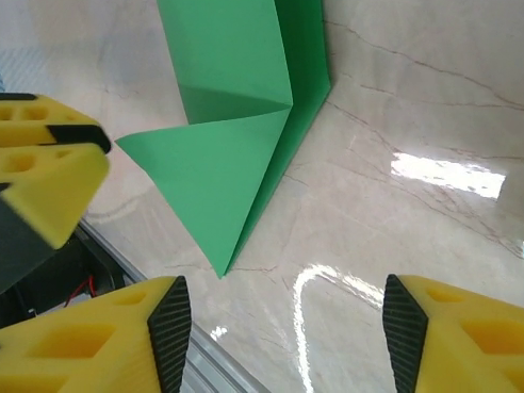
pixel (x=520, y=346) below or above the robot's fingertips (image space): Below.
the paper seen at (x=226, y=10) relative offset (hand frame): Left by 2 centimetres, up by 5 centimetres and forward by 8 centimetres.
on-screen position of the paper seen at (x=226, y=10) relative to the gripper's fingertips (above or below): Above.
